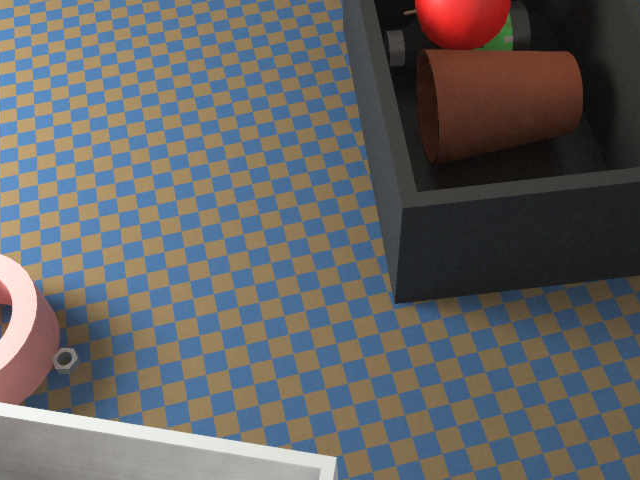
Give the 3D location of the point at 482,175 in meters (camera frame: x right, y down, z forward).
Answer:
(0.131, -0.052, 0.622)

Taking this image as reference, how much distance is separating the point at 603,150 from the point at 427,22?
0.585ft

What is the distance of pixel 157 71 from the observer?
70.7cm

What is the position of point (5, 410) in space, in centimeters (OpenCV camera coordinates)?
(-16.5, 8.9, 40.2)

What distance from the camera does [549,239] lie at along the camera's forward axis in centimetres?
51.2

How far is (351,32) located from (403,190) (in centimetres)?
23.5

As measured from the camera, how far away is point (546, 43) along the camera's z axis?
70.2cm

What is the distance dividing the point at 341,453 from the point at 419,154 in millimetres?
258

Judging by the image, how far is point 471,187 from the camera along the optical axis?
470 millimetres

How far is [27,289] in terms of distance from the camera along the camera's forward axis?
527mm

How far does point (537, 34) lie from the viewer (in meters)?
0.709

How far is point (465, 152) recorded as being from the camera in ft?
1.929

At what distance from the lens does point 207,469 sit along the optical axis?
417 mm

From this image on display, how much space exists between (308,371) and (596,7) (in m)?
0.362

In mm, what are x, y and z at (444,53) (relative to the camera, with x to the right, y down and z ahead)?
(94, -141, 579)

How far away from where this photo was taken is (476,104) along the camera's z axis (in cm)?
56.3

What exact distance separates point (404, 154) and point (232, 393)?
0.201 metres
